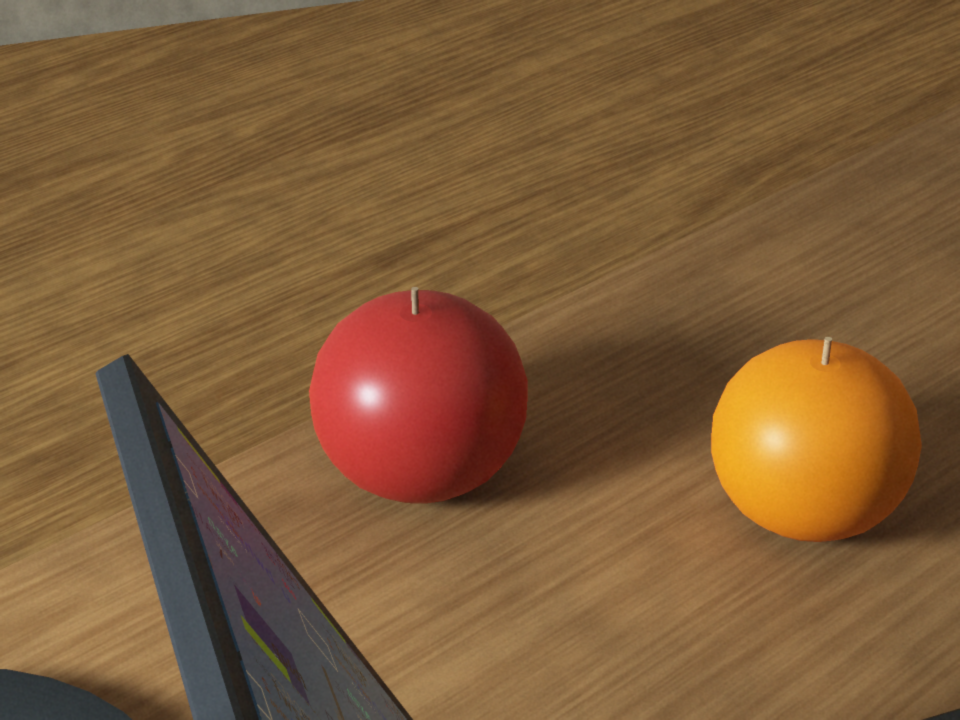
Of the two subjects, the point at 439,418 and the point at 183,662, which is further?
the point at 439,418

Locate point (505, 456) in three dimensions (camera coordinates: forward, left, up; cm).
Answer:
(60.4, -0.9, -3.5)

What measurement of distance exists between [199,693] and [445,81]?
8.365 ft

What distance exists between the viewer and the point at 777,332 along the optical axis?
71.1 cm

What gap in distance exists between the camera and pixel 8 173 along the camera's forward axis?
2.53 m

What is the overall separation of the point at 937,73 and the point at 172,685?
2.46 m

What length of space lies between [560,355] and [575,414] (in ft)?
0.14

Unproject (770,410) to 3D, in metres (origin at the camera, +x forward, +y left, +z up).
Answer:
(0.569, -0.099, -0.017)

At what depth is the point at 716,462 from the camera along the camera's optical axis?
59.2 cm

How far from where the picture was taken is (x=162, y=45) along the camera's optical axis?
2896 millimetres

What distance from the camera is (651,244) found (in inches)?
92.16

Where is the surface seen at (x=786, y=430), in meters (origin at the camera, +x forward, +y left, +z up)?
(0.564, -0.104, -0.024)

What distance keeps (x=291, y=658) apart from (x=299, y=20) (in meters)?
2.74

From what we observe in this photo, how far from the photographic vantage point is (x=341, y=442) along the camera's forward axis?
0.59 m

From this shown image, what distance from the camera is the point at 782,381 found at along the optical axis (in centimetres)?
57.3

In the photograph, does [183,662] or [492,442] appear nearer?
[183,662]

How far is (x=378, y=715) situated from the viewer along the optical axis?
0.39m

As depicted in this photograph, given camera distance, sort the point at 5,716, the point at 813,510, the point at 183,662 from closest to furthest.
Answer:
the point at 183,662 < the point at 5,716 < the point at 813,510

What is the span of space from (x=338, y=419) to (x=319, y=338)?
62.30 inches

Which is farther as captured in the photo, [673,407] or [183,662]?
[673,407]

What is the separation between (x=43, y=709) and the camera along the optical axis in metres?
0.52

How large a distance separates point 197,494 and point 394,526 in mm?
284

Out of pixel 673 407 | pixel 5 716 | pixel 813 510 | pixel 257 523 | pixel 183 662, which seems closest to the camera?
pixel 183 662
